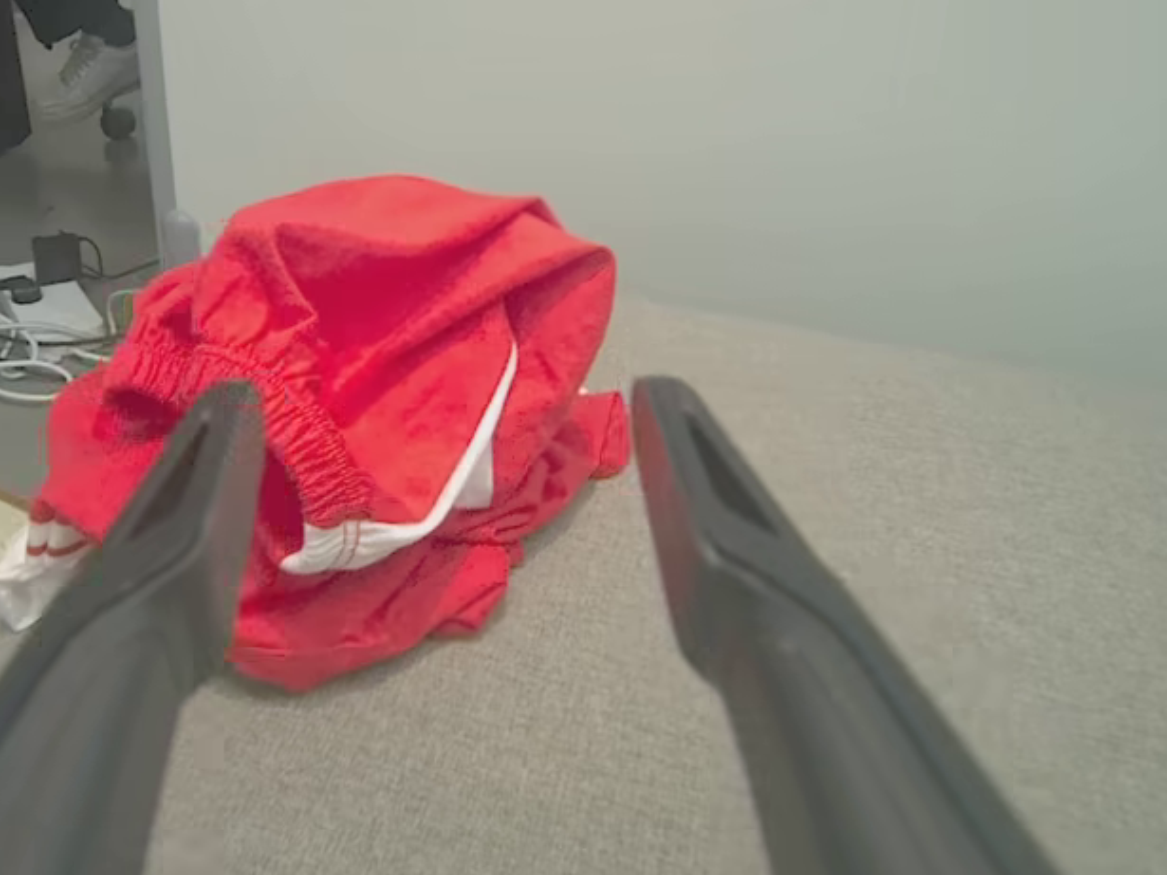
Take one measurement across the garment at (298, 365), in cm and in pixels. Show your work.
Actual size ≈ 13.6 cm
Edges: (180, 268), (518, 544)
Size in the image = √((518 − 180)² + (544 − 268)²) = 436 px
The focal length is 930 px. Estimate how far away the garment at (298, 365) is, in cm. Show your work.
Distance from the camera = focal length × actual size ÷ size in the image = 930 × 13.6 ÷ 436 = 29.0 cm
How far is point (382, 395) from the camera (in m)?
0.28
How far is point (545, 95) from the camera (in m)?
0.76
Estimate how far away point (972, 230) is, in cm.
70.6
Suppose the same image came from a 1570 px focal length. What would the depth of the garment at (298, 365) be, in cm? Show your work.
Distance from the camera = focal length × actual size ÷ size in the image = 1570 × 13.6 ÷ 436 = 49.0 cm
